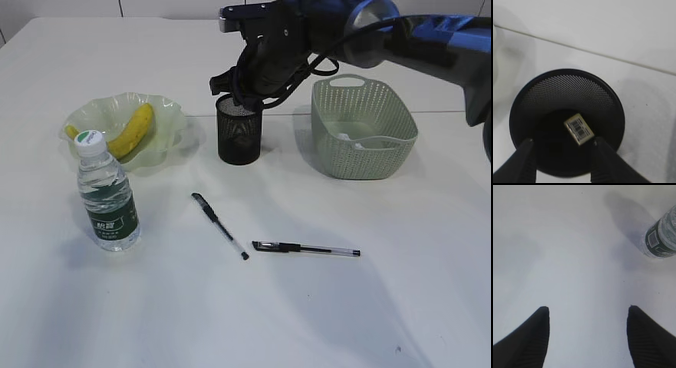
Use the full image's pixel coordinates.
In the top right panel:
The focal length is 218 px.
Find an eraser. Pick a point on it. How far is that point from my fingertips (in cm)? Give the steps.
Where the fingertips would meet: at (561, 144), depth ≈ 12.1 cm
Eraser: at (578, 128), depth ≈ 24.5 cm
Ahead = object depth - fingertip depth = 24.5 - 12.1 = 12.4 cm
Right of the fingertips ≈ 1.7 cm
Down from the fingertips ≈ 0.8 cm
Straight-line distance = sqrt(ahead^2 + right^2 + down^2) = sqrt(12.4^2 + 1.7^2 + 0.8^2) = 12.5 cm
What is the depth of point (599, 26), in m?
0.312
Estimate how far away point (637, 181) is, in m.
0.076
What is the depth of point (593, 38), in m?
0.304
